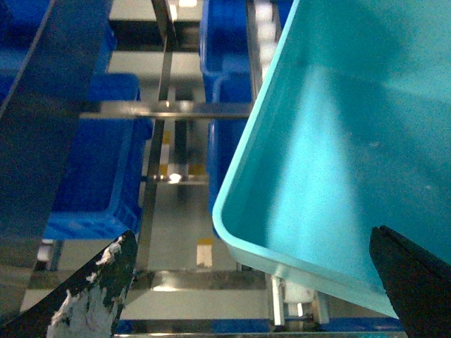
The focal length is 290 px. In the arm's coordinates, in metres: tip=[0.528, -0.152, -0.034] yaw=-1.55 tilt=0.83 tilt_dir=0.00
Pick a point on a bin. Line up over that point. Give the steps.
Bin: pixel (346, 133)
Spot straight below the gripper: (252, 241)
Offset right in the picture ≈ 0.105 m
Offset up in the picture ≈ 0.108 m
Picture right, in the arm's axes = (cos(yaw), sin(yaw)) = (cos(-1.55), sin(-1.55)) = (0.021, -1.000)
Picture up, in the arm's axes = (-sin(yaw), cos(yaw)) = (1.000, 0.021)
Move = offset right × picture right + offset up × picture up = 0.105 × (0.021, -1.000) + 0.108 × (1.000, 0.021) = (0.110, -0.103) m
Goal = tip + move = (0.528, -0.152) + (0.110, -0.103) = (0.638, -0.255) m
Length of the move = √(0.110² + (-0.103)²) = 0.151 m
Lined up already (within 0.02 m)? 0.151 ≥ 0.02, so no
